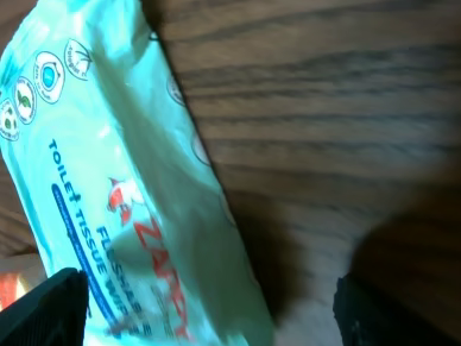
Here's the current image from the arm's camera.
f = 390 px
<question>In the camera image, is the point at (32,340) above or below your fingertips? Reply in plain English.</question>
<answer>In the camera image, the point at (32,340) is below the fingertips.</answer>
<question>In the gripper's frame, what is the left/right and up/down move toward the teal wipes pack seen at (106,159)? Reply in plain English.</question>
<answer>Aligning the claw with the teal wipes pack seen at (106,159) in the gripper frame takes 2.7 centimeters left and 2.9 centimeters up.</answer>
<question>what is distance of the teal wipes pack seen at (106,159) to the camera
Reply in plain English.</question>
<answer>The z-distance from the camera to the teal wipes pack seen at (106,159) is 9.6 centimeters.</answer>
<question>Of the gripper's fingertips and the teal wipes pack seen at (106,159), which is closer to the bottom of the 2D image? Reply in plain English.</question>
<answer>The gripper's fingertips are nearer the bottom of the 2D image than the teal wipes pack seen at (106,159).</answer>
